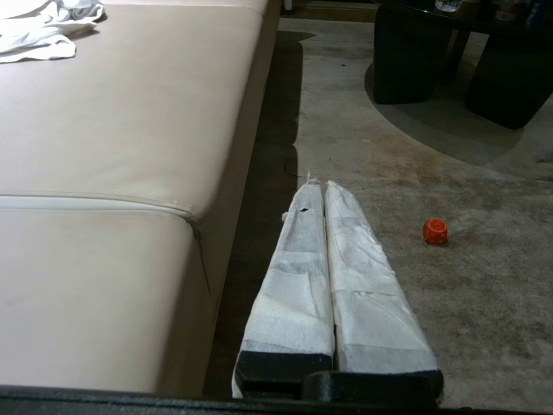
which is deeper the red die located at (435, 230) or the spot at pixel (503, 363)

the red die located at (435, 230)

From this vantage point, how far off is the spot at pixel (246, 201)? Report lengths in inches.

about 42.8 inches

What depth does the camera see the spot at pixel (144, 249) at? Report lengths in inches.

about 16.3 inches

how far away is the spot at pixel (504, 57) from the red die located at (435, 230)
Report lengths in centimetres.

about 75.9 centimetres

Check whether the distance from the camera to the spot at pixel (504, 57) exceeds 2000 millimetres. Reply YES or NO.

NO

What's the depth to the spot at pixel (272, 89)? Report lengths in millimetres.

about 1553 millimetres

